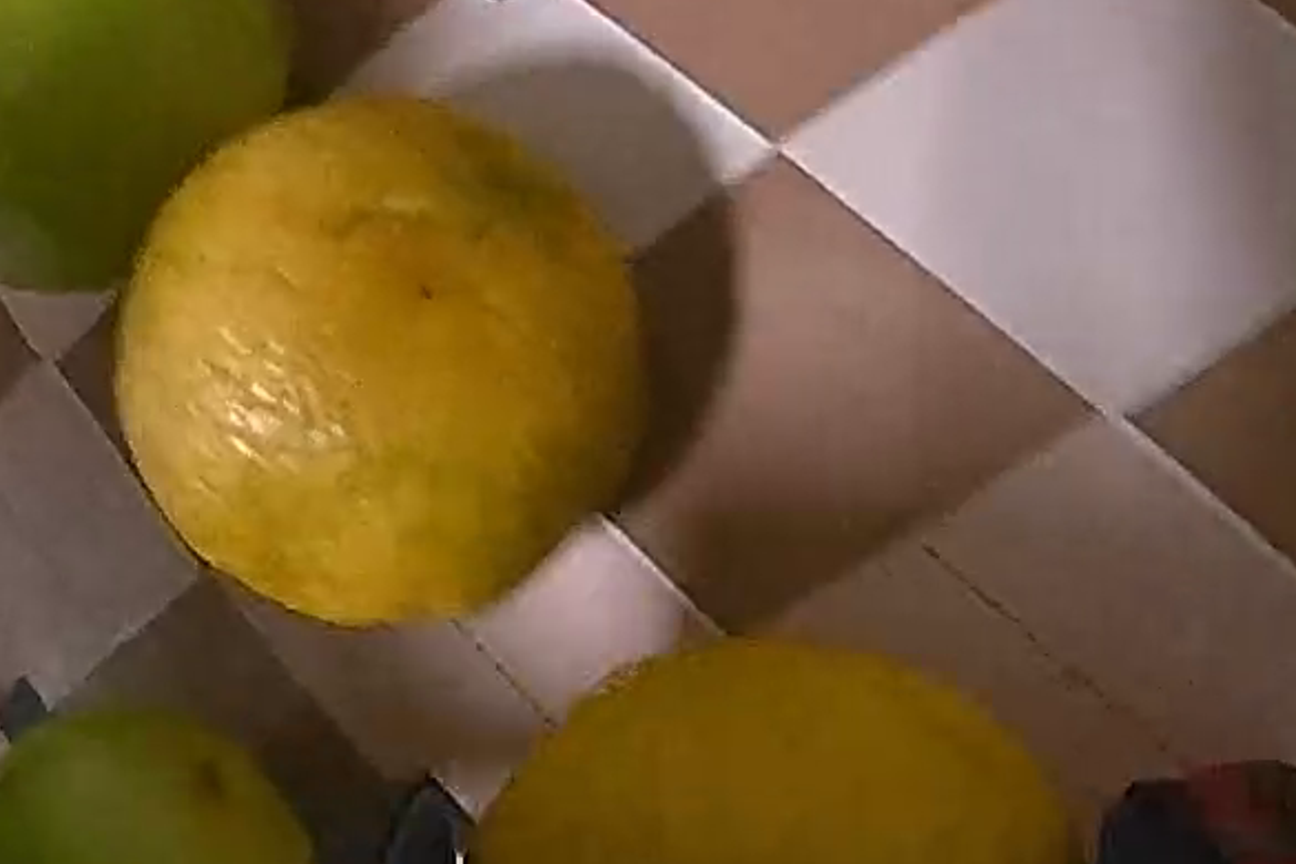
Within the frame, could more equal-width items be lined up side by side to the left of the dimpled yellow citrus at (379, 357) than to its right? no
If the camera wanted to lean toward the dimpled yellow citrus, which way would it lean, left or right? left
